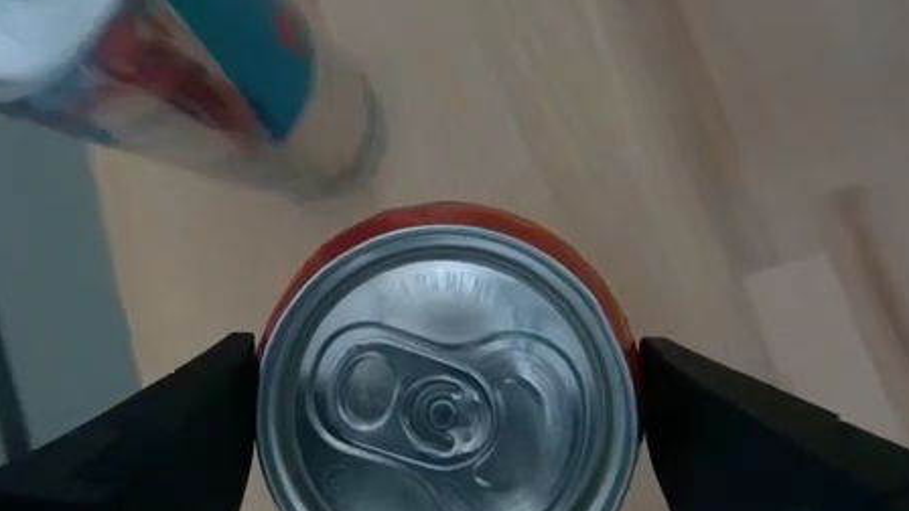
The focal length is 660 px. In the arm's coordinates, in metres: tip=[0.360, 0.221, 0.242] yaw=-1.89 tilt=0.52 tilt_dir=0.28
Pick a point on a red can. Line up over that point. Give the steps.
Red can: at (449, 418)
Where the gripper would land: (467, 373)
Gap right in the picture ~ 0.000 m
Gap up in the picture ~ -0.005 m
Picture right, in the arm's axes = (cos(yaw), sin(yaw)) = (cos(-1.89), sin(-1.89)) = (-0.314, -0.949)
Picture up, in the arm's axes = (-sin(yaw), cos(yaw)) = (0.949, -0.314)
Move = gap right * picture right + gap up * picture up = 0.000 * (-0.314, -0.949) + (-0.005) * (0.949, -0.314) = (-0.005, 0.002) m
Target = tip + move = (0.360, 0.221) + (-0.005, 0.002) = (0.355, 0.223) m
Distance to move = sqrt((-0.005)**2 + 0.002**2) = 0.005 m
Lined up before the move (within 0.02 m)? 0.005 < 0.02, so yes
